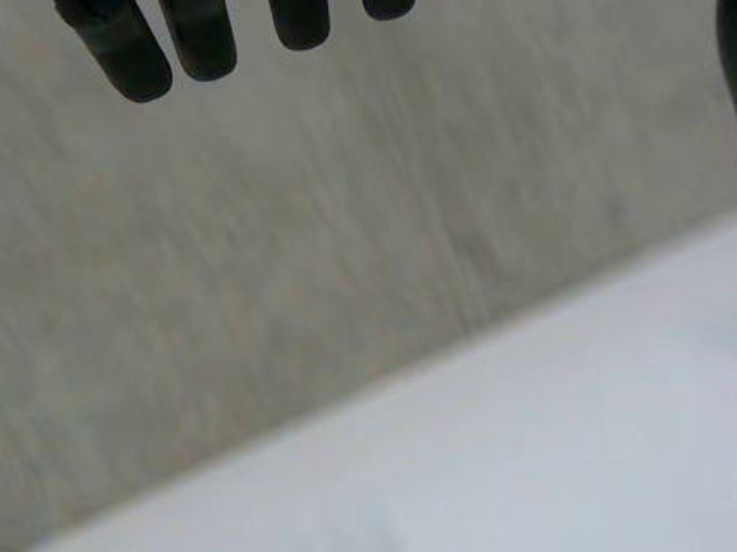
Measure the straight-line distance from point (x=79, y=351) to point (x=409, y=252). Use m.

Roughly 0.349 meters.

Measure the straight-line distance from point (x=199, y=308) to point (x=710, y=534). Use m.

Roughly 0.498 meters.

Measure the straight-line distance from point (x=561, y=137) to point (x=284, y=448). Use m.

Roughly 0.455 meters.

